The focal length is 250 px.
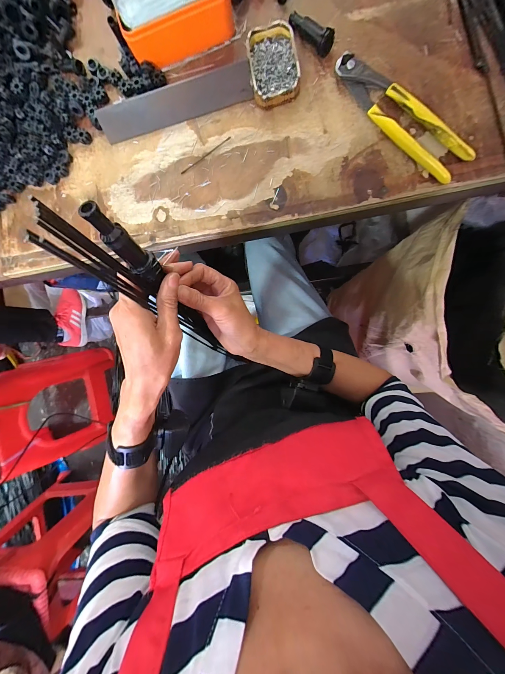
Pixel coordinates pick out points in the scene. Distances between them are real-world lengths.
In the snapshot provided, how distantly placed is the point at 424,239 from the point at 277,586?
2.021 ft

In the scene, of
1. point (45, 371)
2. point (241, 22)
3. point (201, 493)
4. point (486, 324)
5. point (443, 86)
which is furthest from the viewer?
point (45, 371)

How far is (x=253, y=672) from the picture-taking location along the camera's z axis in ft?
0.43

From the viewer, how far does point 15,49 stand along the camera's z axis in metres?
0.36

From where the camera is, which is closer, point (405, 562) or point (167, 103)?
point (405, 562)

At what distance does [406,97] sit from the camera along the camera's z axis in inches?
12.06

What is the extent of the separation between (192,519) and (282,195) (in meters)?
0.39

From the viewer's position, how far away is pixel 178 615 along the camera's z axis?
0.18m

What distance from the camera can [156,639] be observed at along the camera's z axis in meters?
0.17

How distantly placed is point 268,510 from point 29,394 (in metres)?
0.98

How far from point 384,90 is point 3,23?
0.54 m

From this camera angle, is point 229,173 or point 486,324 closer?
point 229,173

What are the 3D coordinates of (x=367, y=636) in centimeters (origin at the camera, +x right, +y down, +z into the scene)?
(6.0, 15.6, 13.0)

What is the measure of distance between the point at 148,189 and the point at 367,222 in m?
1.03

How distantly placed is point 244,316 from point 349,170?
0.24 meters

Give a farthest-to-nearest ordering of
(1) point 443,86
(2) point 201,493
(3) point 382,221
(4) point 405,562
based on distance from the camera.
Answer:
(3) point 382,221 → (1) point 443,86 → (2) point 201,493 → (4) point 405,562

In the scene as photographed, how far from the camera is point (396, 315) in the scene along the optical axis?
54.3 centimetres

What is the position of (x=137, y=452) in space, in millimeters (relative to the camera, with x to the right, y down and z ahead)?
(-134, 134, 291)

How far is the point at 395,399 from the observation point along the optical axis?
335 millimetres

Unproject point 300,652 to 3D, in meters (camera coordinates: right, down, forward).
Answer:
(0.026, 0.169, 0.135)

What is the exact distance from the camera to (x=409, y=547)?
16.3 cm

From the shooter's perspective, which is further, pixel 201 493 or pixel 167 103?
pixel 167 103

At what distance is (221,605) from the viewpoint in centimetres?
16.6
